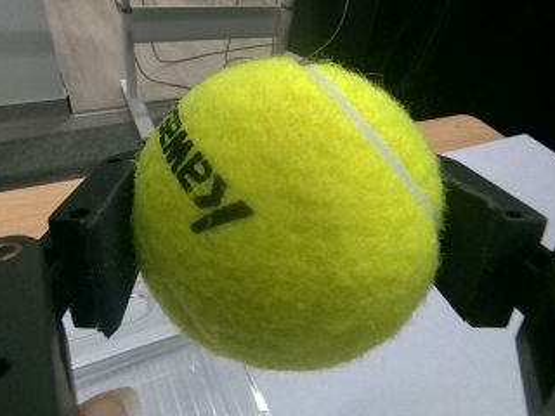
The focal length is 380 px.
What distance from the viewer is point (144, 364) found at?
0.840 ft

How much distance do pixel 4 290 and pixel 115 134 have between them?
169.6 cm

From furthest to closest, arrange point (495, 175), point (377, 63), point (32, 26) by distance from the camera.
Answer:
point (377, 63) → point (32, 26) → point (495, 175)

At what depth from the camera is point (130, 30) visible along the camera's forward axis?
1.579 metres

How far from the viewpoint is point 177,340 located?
0.896ft

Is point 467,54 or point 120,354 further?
point 467,54

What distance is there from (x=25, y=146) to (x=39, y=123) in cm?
16.4

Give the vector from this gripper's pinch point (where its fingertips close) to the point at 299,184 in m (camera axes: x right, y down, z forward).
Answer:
(0.006, 0.001, -0.057)

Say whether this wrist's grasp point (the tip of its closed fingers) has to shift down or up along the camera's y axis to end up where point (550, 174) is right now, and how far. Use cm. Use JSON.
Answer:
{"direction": "up", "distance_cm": 4.4}

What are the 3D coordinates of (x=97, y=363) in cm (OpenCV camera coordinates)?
(-12.4, 10.7, 25.0)

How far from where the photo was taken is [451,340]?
321mm

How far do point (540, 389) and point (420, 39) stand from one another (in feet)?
5.638

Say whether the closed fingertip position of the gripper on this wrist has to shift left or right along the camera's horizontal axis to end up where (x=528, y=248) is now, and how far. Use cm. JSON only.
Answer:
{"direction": "right", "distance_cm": 5.3}

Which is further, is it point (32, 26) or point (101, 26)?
point (101, 26)

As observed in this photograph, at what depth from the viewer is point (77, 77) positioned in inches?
74.00

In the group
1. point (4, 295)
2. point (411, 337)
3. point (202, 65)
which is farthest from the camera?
point (202, 65)

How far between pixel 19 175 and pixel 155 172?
154.9cm

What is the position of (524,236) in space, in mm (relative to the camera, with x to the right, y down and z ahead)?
(49, 6, 78)

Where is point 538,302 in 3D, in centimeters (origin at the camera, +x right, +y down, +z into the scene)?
(5.0, 1.8, 7.6)

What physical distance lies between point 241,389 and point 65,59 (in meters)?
2.278

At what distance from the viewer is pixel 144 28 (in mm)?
1600

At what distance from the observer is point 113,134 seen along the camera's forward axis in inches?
62.35

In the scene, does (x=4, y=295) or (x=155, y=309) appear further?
(x=155, y=309)

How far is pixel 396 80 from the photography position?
1.712 meters

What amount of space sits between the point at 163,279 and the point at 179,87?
6.845 feet

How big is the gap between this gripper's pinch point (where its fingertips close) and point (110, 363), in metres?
0.215

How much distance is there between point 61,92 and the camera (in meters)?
1.586
